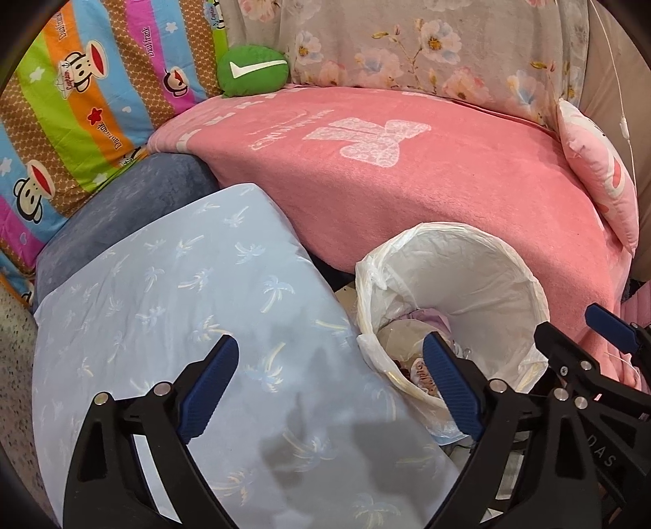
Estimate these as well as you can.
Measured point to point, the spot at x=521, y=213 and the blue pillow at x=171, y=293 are 531 millimetres apart.
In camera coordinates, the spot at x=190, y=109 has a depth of 820 millimetres.
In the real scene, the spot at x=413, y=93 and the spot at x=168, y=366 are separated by 1048 millimetres, point to point.
